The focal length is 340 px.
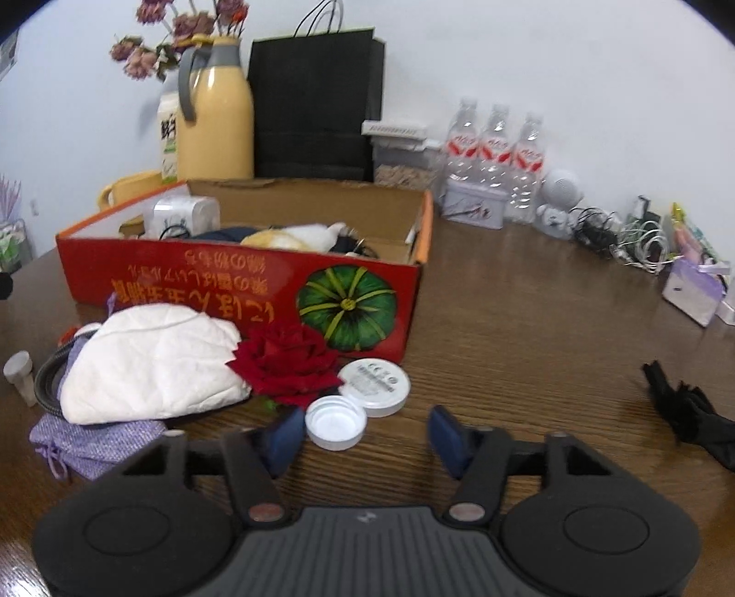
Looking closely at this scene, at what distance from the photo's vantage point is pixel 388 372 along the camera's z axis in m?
0.196

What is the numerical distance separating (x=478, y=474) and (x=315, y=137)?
0.600m

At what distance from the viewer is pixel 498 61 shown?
0.462 metres

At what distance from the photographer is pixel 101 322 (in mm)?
224

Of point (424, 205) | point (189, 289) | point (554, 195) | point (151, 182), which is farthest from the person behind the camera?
point (554, 195)

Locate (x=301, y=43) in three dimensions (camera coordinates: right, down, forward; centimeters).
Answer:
(-11.9, -51.3, 44.0)

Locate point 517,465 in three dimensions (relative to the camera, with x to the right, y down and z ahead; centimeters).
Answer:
(4.1, 3.7, 8.3)

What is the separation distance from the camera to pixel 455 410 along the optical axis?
0.190 m

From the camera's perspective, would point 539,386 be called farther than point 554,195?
No

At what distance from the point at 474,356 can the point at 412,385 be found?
5.9 cm

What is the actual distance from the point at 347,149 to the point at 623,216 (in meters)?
0.587

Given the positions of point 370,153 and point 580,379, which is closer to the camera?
point 580,379

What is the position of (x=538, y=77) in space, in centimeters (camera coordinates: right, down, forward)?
(32.5, -48.5, 45.8)

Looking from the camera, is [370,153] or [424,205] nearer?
[424,205]

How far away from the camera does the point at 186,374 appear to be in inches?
6.28

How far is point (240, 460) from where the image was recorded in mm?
74

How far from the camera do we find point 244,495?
60mm

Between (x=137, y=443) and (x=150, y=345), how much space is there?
0.059 m

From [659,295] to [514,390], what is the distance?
422 millimetres

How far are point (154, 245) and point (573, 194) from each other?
639mm

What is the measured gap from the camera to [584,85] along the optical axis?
0.433 metres

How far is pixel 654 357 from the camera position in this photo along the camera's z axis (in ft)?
0.822

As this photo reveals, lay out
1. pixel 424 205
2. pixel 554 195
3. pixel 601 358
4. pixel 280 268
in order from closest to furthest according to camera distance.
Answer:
1. pixel 280 268
2. pixel 601 358
3. pixel 424 205
4. pixel 554 195
